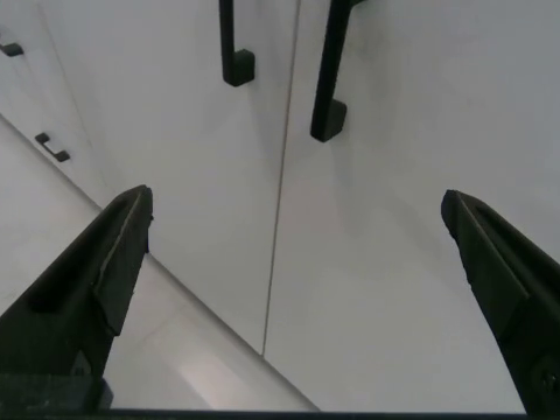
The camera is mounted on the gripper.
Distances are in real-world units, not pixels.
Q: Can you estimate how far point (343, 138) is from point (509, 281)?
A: Roughly 0.185m.
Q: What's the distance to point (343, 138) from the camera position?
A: Point (343, 138) sits about 0.261m away.
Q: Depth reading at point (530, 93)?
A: Estimated at 0.174m.
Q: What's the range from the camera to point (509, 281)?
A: Approximately 0.088m.
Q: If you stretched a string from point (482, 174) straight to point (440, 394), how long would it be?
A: Roughly 0.236m in a straight line.
